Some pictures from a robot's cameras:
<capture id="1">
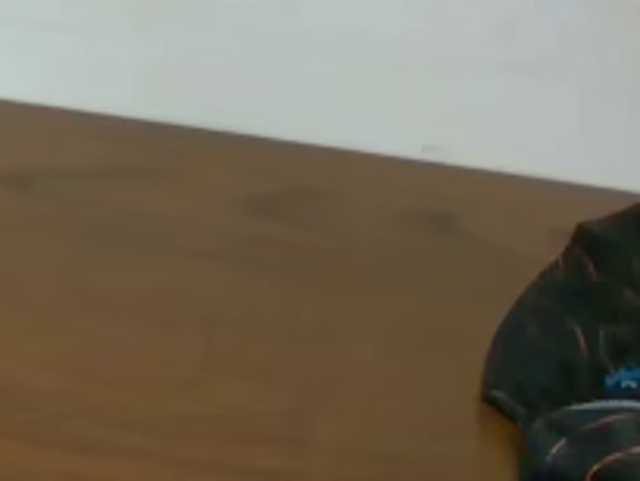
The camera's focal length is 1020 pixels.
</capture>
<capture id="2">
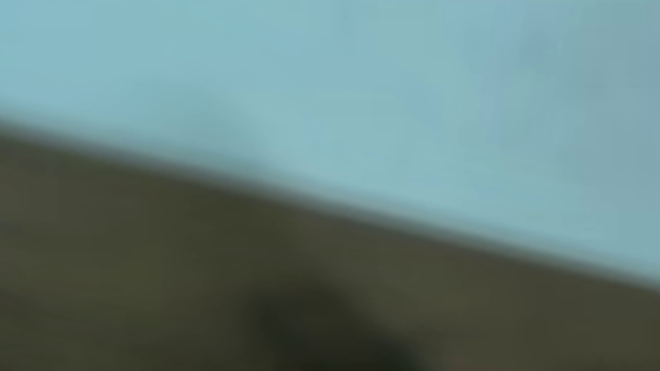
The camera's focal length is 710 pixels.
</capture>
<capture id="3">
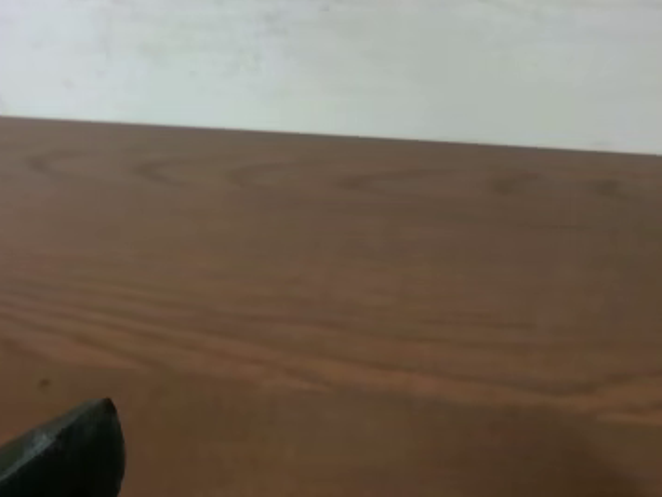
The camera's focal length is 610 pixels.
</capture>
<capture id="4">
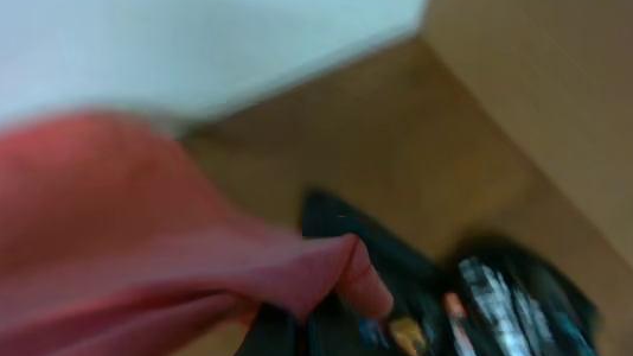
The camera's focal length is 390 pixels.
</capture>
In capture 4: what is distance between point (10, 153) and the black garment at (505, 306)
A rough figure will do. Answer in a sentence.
The distance of point (10, 153) from the black garment at (505, 306) is about 0.59 meters.

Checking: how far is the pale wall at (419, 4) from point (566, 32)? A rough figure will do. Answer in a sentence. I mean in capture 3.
Measured in 3D, the distance from the pale wall at (419, 4) to point (566, 32) is 0.13 meters.

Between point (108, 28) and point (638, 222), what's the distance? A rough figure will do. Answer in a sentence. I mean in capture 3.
Point (638, 222) lies at a distance from point (108, 28) of about 0.54 meters.

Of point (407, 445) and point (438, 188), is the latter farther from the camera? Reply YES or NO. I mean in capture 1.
YES.

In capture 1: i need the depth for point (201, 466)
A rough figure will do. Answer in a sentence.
Point (201, 466) is at a depth of 0.35 meters.

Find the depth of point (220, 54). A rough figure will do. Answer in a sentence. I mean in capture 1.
From where the picture was taken, point (220, 54) is about 0.59 meters away.

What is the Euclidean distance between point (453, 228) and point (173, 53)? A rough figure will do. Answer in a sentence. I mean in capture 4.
The straight-line distance between point (453, 228) and point (173, 53) is 0.43 meters.

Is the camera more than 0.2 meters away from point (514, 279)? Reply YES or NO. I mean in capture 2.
YES.

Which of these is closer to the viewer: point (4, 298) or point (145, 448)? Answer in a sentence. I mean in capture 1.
Out of point (4, 298) and point (145, 448), closest to the camera is point (145, 448).

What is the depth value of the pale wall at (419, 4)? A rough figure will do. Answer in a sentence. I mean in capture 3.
The distance between the lens and the pale wall at (419, 4) is 0.53 meters.

